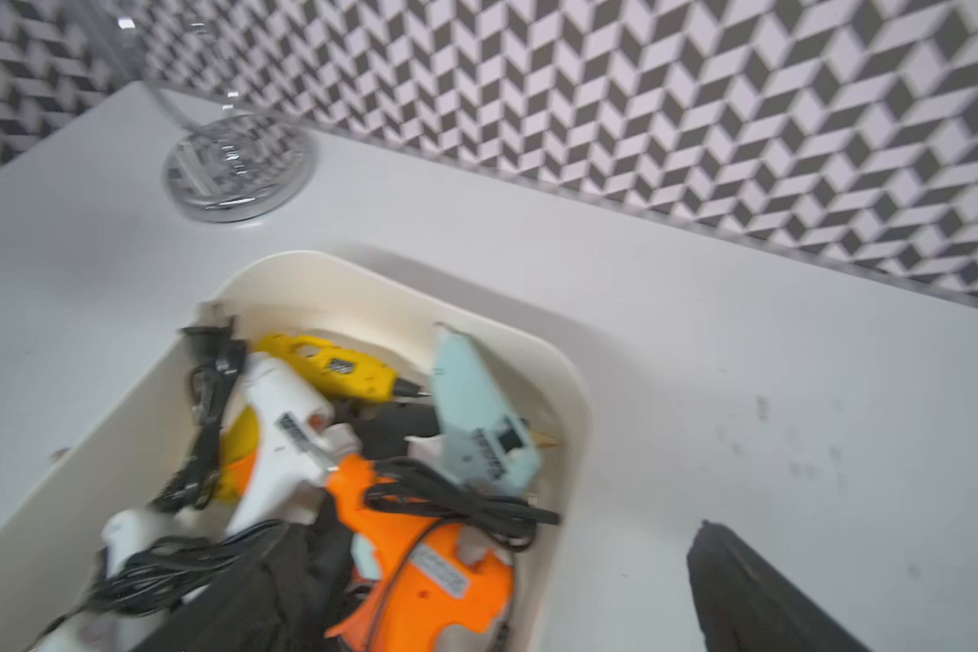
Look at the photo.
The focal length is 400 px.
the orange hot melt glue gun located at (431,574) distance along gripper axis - 5.0 cm
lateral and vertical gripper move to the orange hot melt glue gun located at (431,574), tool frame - Left 1.7 cm, down 9.8 cm
